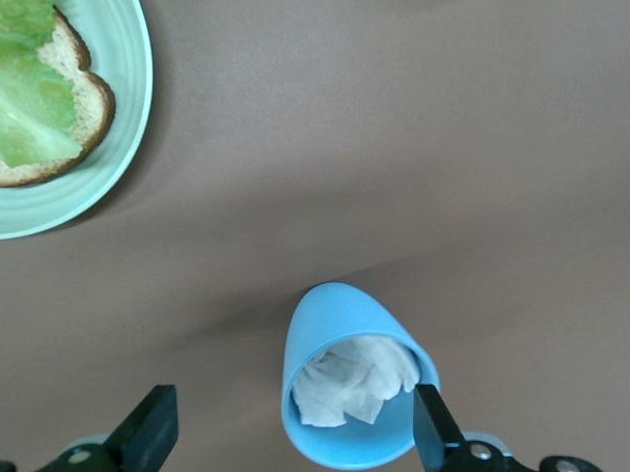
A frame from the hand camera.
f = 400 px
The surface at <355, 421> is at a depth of 23.0 centimetres.
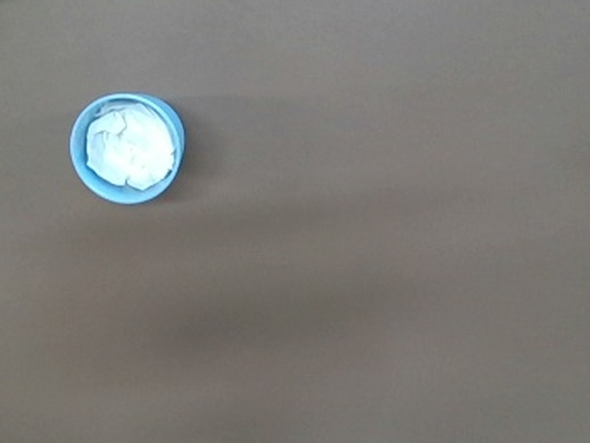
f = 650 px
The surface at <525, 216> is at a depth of 59.8 centimetres.
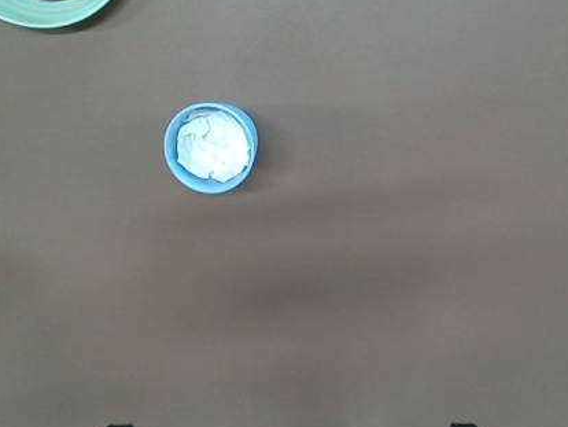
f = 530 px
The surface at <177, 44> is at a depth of 55.1 centimetres.
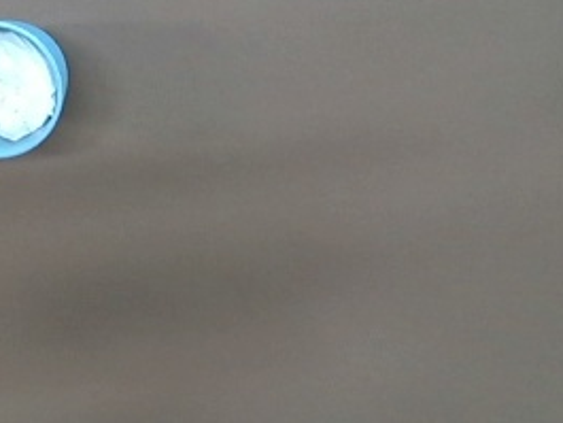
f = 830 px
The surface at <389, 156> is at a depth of 60.3 centimetres.
